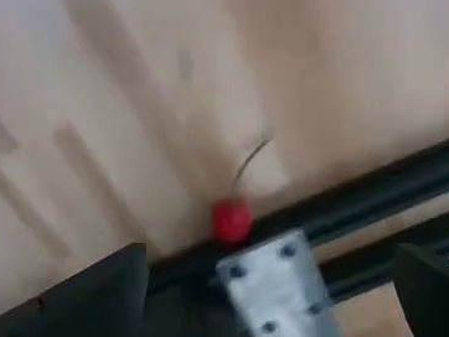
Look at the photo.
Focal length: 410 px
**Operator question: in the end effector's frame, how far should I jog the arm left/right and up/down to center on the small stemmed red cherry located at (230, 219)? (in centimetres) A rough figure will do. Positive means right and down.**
-2, 4

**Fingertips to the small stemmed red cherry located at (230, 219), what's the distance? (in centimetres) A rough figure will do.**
11

